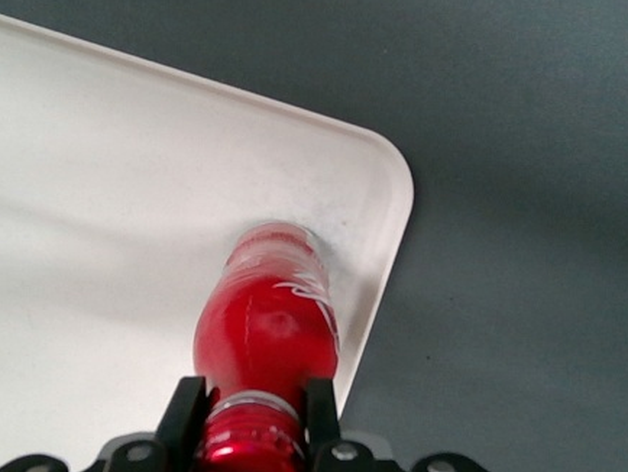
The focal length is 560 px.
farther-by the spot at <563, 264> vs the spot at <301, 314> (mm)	140
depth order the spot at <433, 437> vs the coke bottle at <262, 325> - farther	spot at <433, 437>
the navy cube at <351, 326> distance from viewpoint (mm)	Not visible
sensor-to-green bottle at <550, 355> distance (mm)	Not visible
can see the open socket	No
